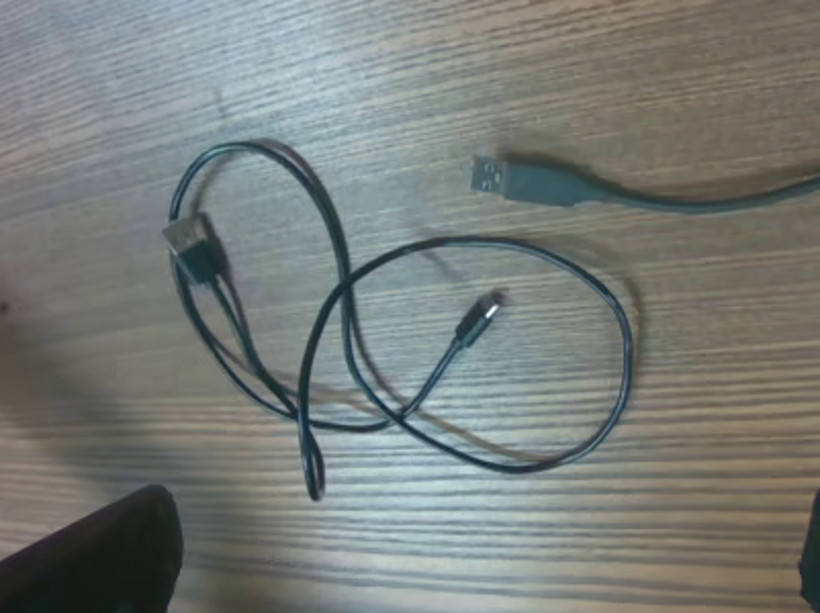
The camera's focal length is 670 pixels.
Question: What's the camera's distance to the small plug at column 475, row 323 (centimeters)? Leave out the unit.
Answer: 26.3

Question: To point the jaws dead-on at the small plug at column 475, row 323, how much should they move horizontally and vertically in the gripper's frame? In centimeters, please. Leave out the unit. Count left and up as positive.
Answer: +1.2, -5.4

